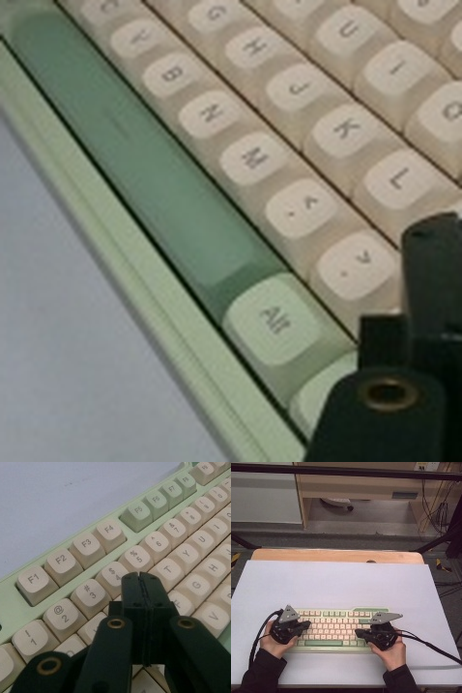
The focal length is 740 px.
For this image, determine the depth of the keyboard at (392, 42). Reply in plain English. -> Roughly 167 mm.
For this image, determine the depth of point (369, 156). Reply in plain English. -> Roughly 152 mm.
For this image, determine the depth of point (436, 352). Reply in plain English. -> Roughly 68 mm.
For this image, determine the depth of point (8, 39). Reply in plain English. -> Roughly 224 mm.
For this image, determine the depth of point (257, 271). Reply in plain English. -> Roughly 149 mm.
For this image, determine the depth of point (1, 341). Reply in plain English. -> Roughly 197 mm.
